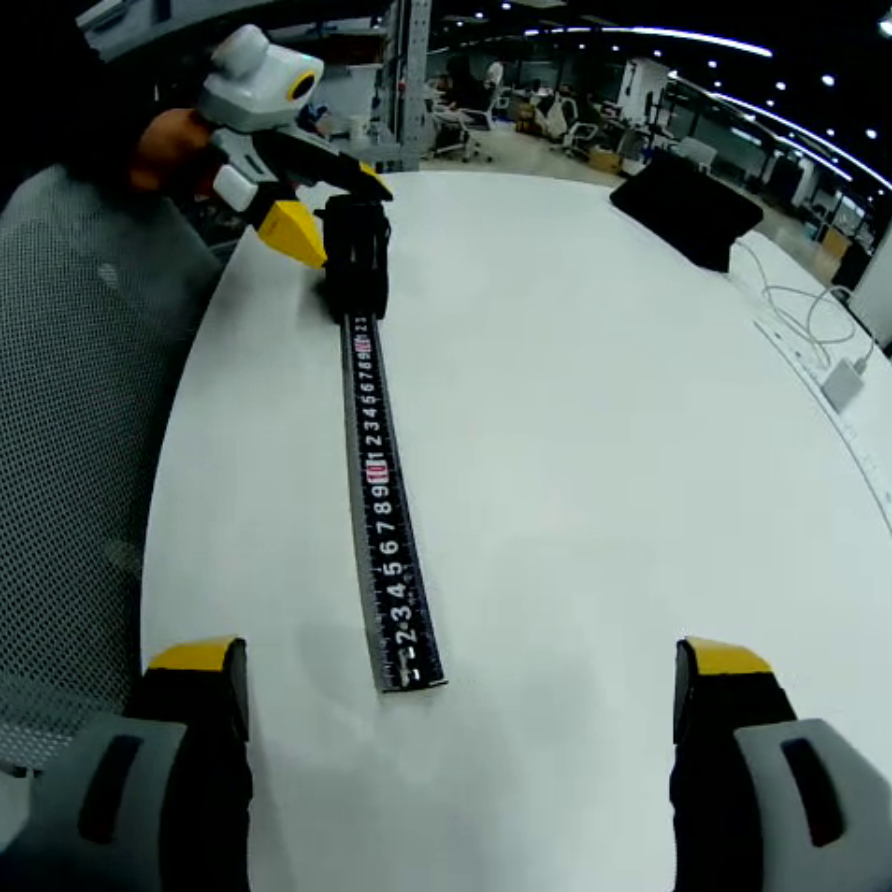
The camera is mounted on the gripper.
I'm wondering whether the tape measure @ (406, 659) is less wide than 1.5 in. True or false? True.
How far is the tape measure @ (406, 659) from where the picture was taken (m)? Maybe 0.139 m.
